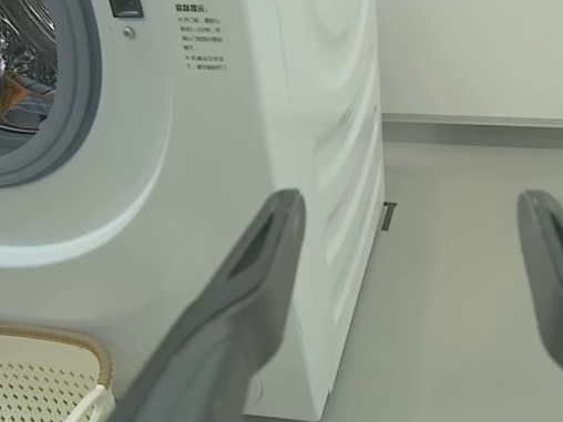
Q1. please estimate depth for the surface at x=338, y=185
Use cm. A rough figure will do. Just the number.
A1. 60

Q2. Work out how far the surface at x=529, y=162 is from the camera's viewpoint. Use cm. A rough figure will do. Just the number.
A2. 99

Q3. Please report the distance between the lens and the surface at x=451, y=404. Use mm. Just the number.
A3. 619

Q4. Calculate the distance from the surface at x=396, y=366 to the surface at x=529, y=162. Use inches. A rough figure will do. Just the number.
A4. 21

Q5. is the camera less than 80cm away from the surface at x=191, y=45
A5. yes

